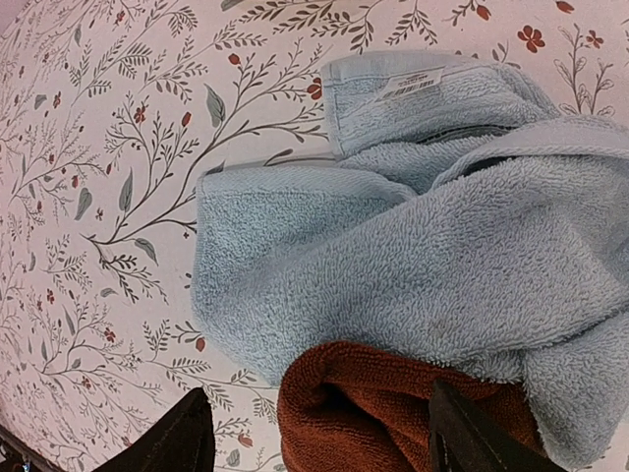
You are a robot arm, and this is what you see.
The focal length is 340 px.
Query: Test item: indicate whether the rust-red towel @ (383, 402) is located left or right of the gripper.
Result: right
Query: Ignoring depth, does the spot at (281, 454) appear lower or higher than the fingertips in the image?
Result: lower
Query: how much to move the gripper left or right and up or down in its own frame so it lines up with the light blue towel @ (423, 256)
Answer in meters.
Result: 0.034 meters right, 0.035 meters up
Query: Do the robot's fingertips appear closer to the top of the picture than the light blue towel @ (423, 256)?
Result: no
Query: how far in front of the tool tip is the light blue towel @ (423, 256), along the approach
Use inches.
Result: 1.2 inches
